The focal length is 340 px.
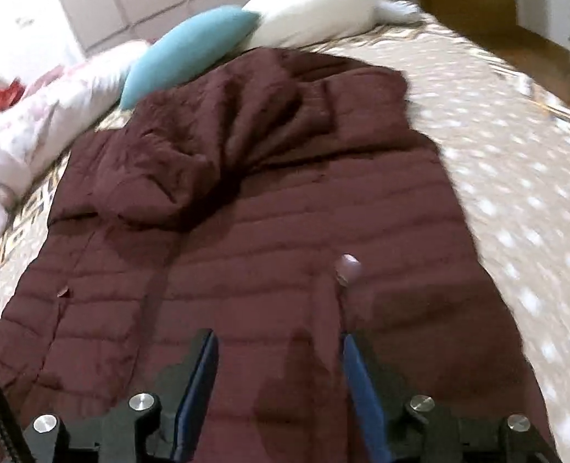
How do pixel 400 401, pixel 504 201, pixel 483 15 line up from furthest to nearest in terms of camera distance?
pixel 483 15, pixel 504 201, pixel 400 401

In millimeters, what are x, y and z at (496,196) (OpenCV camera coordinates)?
(186, -34, 254)

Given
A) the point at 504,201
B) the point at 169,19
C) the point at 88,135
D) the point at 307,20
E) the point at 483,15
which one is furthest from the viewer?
the point at 483,15

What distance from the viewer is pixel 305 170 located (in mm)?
316

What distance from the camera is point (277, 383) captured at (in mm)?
177

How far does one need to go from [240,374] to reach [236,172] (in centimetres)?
19.5

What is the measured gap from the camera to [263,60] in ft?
1.18

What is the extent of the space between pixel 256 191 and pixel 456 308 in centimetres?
20.5

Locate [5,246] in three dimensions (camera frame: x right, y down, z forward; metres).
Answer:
(-0.553, 0.020, 0.499)

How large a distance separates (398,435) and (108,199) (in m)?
0.32

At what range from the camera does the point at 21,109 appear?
2.143 ft

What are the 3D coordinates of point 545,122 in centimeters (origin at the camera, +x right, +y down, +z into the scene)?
(32.8, -14.4, 31.7)

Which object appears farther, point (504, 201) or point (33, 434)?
point (504, 201)

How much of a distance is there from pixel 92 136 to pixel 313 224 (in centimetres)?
40.6

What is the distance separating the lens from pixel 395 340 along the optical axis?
0.18 metres

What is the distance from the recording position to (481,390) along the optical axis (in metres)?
0.14

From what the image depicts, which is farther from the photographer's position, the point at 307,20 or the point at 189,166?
the point at 307,20

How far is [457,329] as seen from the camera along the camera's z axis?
0.17 metres

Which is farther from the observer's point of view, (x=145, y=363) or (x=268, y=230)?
(x=268, y=230)

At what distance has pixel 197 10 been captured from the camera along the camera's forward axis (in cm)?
171.5

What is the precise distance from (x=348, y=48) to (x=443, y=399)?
2.461ft

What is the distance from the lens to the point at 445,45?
0.58 meters

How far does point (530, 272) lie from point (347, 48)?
0.67 m
